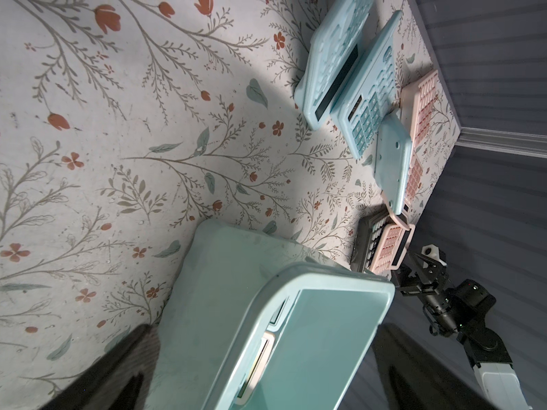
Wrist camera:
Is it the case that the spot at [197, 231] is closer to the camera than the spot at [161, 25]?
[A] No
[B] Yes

A

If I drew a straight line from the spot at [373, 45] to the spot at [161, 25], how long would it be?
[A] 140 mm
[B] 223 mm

B

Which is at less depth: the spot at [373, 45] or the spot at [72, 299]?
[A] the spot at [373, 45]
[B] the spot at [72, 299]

B

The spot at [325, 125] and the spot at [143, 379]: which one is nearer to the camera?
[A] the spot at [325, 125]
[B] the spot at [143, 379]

B

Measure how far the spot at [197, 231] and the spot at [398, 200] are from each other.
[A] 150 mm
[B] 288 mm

B

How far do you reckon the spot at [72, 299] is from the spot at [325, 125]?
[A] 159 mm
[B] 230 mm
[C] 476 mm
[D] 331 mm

D

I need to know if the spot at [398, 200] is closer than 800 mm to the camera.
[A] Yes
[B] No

A

